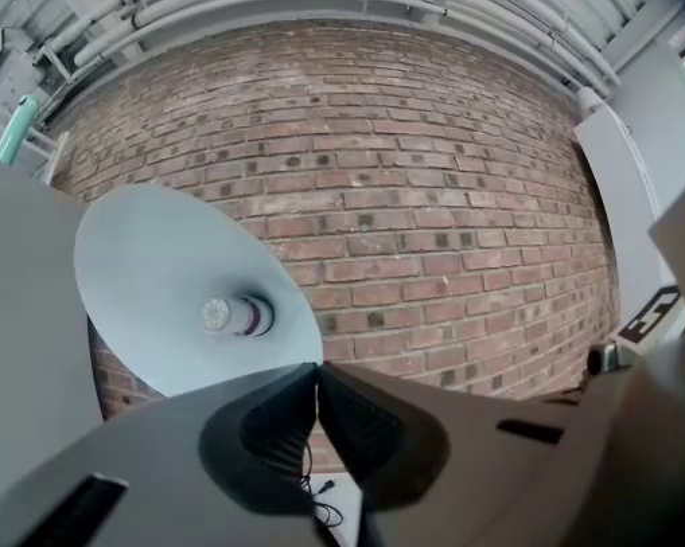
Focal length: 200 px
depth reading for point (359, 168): 49.6 centimeters.
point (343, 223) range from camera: 47.4 centimeters.
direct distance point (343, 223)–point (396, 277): 17.7 centimeters.
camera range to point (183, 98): 45.3 centimeters.
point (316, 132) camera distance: 49.1 centimeters.
